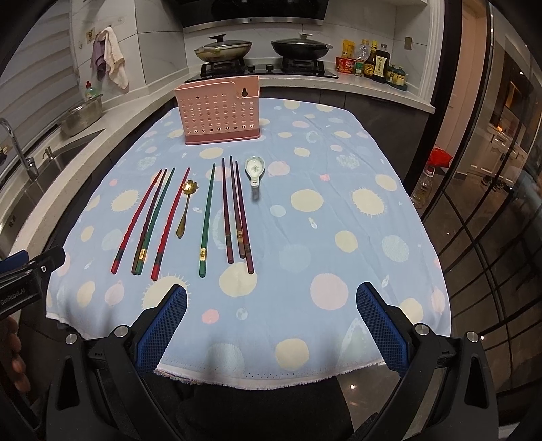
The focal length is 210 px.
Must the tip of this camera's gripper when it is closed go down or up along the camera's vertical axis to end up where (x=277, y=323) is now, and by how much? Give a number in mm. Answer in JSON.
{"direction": "down", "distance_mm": 63}

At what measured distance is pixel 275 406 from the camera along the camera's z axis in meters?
0.155

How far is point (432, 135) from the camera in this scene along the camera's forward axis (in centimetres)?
86.0

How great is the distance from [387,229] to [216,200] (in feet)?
0.890

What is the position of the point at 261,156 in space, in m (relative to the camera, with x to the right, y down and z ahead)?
(-0.022, -0.144, 0.404)

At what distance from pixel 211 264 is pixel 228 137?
0.322 metres

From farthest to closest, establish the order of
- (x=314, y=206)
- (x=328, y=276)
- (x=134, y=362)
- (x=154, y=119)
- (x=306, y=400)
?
1. (x=154, y=119)
2. (x=314, y=206)
3. (x=328, y=276)
4. (x=306, y=400)
5. (x=134, y=362)

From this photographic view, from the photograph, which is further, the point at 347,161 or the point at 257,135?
the point at 257,135

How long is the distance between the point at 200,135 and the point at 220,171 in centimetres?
14.7

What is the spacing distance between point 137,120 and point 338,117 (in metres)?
0.665

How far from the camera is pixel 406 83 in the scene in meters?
0.864

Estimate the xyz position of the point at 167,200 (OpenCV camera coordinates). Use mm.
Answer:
(-180, -48, 327)

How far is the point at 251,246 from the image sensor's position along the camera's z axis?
0.269 metres

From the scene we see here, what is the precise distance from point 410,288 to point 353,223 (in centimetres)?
12.7

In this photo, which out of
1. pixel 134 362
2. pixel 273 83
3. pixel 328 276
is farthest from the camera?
pixel 273 83

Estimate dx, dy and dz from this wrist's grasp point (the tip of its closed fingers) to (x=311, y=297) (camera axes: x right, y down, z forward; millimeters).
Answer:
(43, 41, 96)

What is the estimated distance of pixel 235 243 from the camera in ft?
0.894

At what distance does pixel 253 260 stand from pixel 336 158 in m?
0.282

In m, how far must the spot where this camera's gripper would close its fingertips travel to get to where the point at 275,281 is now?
0.111

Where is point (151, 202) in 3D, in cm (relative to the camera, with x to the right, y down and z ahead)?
(-21.0, -4.4, 32.2)

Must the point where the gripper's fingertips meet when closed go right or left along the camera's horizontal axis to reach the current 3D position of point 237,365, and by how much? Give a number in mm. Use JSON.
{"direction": "left", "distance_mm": 35}

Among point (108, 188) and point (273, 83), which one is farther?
point (273, 83)

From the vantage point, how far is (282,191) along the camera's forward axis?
1.107ft

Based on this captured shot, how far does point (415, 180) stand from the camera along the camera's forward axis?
44.38 inches

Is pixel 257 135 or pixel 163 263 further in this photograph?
pixel 257 135

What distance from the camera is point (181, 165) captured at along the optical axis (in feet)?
1.287

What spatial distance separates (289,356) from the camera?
0.595 ft
